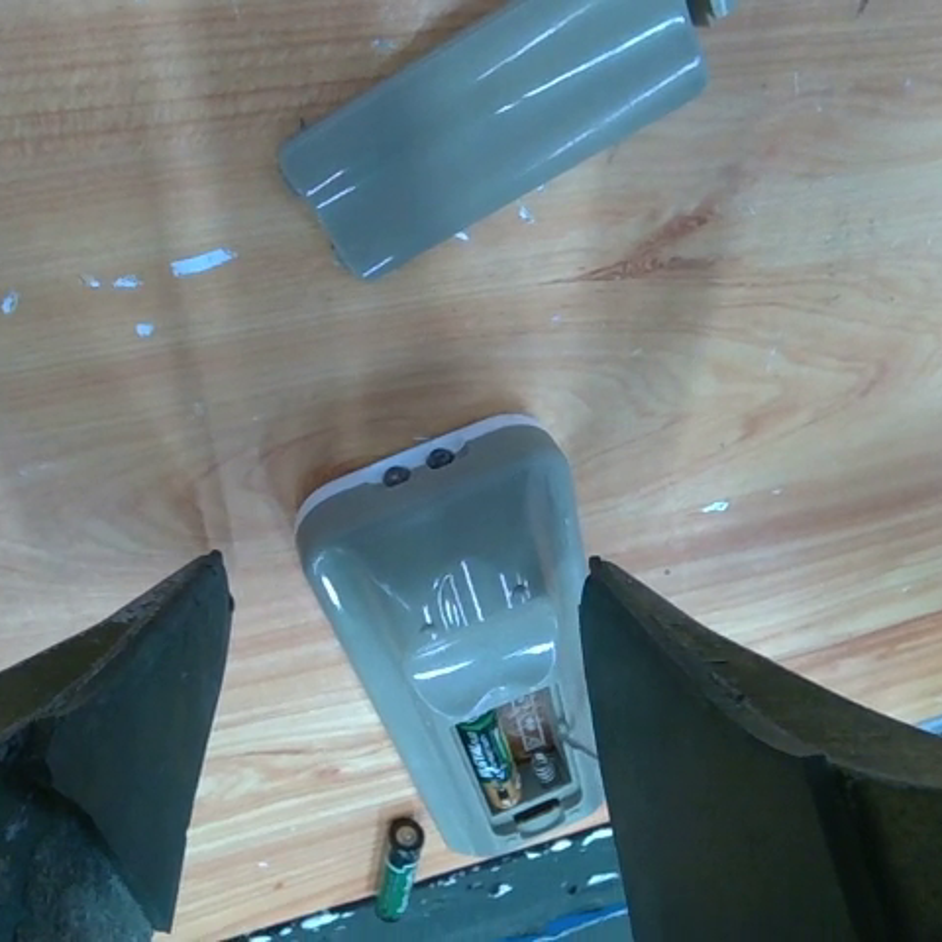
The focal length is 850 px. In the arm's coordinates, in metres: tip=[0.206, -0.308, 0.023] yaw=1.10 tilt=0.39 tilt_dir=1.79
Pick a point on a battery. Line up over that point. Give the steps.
Battery: at (405, 838)
Spot straight below the gripper: (403, 578)
Error right in the image ≈ 0.007 m
Error up in the image ≈ -0.121 m
Image right, in the arm's axes = (cos(yaw), sin(yaw)) = (cos(1.10), sin(1.10)) = (0.454, 0.891)
Image up, in the arm's axes = (-sin(yaw), cos(yaw)) = (-0.891, 0.454)
Move = error right · image right + error up · image up = 0.007 · (0.454, 0.891) + (-0.121) · (-0.891, 0.454) = (0.111, -0.049) m
Target = tip + move = (0.206, -0.308) + (0.111, -0.049) = (0.317, -0.357) m
Distance to move = √(0.111² + (-0.049)²) = 0.121 m
Lined up before the move (within 0.02 m)? 0.121 ≥ 0.02, so no
